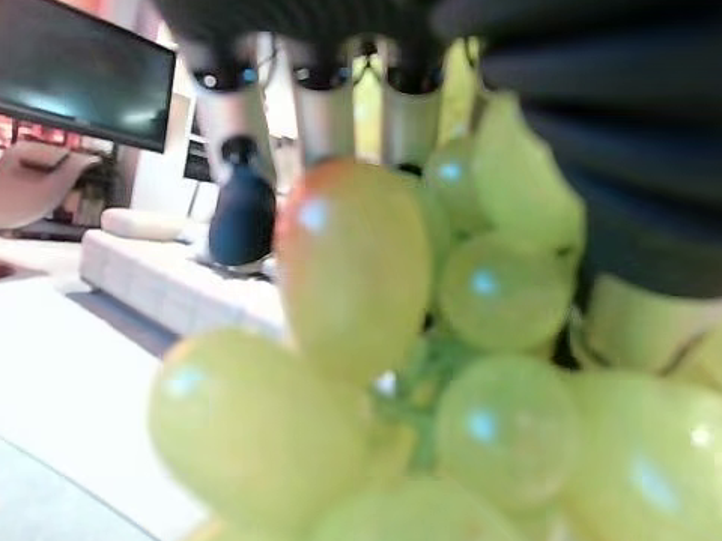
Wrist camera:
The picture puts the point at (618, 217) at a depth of 6.1 cm.
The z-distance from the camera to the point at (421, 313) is 8.6 cm.
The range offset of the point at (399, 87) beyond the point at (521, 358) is 2.8 cm.
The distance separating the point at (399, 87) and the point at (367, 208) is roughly 3.9 cm.
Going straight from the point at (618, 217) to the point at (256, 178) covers 8.7 cm.
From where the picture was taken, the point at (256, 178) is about 12.1 cm away.
